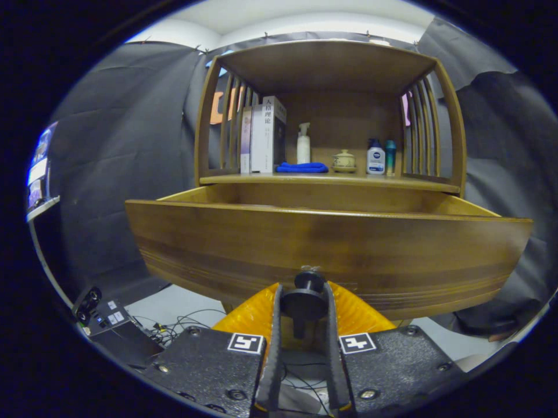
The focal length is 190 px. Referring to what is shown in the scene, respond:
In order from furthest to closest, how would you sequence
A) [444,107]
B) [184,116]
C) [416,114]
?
[184,116], [444,107], [416,114]

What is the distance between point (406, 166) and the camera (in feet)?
1.639

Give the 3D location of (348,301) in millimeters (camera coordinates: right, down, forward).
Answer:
(44, 71, 104)

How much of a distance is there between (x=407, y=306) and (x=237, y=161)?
549 millimetres

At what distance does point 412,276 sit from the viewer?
0.124 metres

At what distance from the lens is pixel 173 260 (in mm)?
191

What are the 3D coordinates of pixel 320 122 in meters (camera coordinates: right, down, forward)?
(0.134, -0.349, 0.578)

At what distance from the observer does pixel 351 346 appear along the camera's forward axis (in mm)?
52

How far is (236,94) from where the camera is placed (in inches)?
17.45

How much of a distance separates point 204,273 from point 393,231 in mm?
189

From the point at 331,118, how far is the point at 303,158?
0.201 meters

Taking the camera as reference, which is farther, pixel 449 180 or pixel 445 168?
pixel 445 168

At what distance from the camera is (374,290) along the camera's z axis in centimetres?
13.5

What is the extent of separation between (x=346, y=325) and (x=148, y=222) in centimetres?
23.4

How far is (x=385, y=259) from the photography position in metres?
0.128

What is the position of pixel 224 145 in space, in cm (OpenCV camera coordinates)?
(-14.5, -18.6, 44.3)

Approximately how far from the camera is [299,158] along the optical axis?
586 millimetres

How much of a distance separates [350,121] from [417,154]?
26.5 cm

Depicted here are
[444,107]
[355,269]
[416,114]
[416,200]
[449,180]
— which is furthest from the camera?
[444,107]

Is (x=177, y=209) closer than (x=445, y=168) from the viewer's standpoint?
Yes

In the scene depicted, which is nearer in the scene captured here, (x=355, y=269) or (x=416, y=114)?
(x=355, y=269)

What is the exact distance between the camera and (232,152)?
0.500 metres

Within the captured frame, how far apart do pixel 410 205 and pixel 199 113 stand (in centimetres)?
50.7
